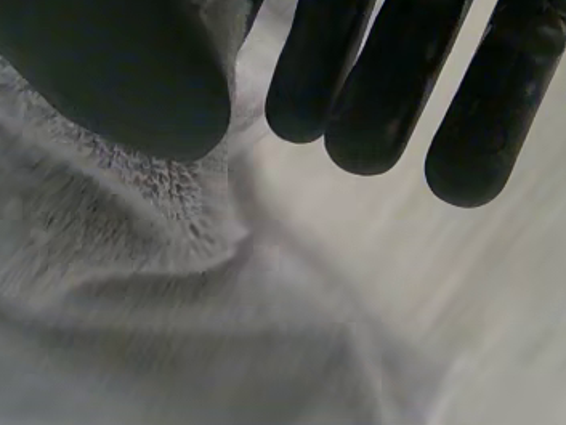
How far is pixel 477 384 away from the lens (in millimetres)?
594

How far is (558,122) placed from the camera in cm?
57.7

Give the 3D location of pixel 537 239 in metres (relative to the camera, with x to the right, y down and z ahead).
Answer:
(0.232, 0.025, 0.579)

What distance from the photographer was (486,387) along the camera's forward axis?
1.935 feet

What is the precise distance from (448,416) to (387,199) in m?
0.217

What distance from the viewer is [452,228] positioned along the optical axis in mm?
618

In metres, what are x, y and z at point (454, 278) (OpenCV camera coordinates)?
(0.165, 0.063, 0.614)

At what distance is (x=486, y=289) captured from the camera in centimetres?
59.7

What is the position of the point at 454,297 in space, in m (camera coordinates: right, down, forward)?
(0.164, 0.081, 0.612)

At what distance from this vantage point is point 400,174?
654 millimetres

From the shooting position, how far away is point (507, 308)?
1.924 feet

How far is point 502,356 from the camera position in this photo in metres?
0.585

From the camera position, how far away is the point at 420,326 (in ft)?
2.056
